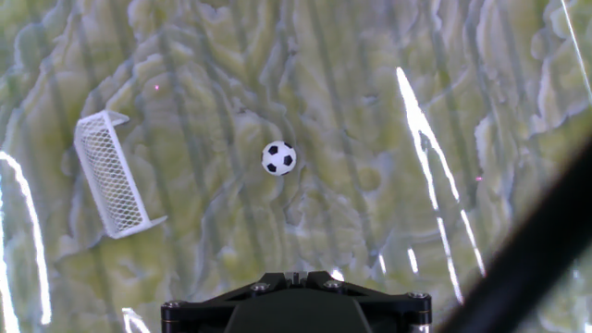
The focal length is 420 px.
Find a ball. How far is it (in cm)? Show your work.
Location: (278, 155)
Opposite edges: (278, 141), (278, 175)
Apparent size = 175 - 141 = 34 px
Actual size: about 3.4 cm
Depth = focal length * actual size / apparent size = 420 * 3.4 / 34 = 42.0 cm
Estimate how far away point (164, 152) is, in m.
0.438
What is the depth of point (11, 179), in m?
0.430
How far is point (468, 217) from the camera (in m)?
0.453
